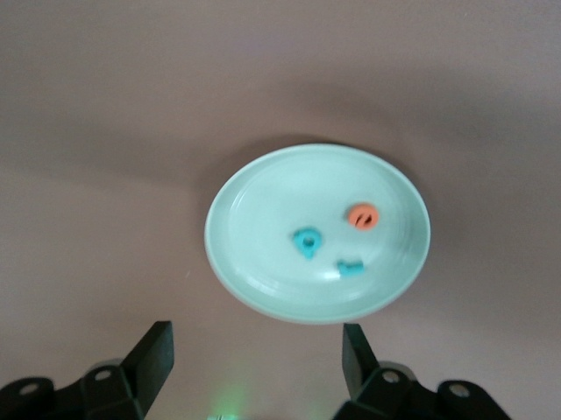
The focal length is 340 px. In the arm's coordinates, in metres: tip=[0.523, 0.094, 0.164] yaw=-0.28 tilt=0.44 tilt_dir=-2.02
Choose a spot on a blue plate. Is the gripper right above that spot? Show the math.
Blue plate: at (296, 190)
Spot straight below the gripper: (281, 186)
Gap right in the picture ≈ 0.014 m
Gap up in the picture ≈ -0.004 m
Picture right, in the arm's axes = (cos(yaw), sin(yaw)) = (cos(-0.28), sin(-0.28)) = (0.961, -0.276)
Picture up, in the arm's axes = (-sin(yaw), cos(yaw)) = (0.276, 0.961)
Move = gap right * picture right + gap up * picture up = 0.014 * (0.961, -0.276) + (-0.004) * (0.276, 0.961) = (0.012, -0.008) m
Goal = tip + move = (0.523, 0.094) + (0.012, -0.008) = (0.535, 0.086) m
Length of the move = sqrt(0.012^2 + (-0.008)^2) = 0.014 m
Lined up (within 0.02 m)? 0.014 < 0.02, so yes
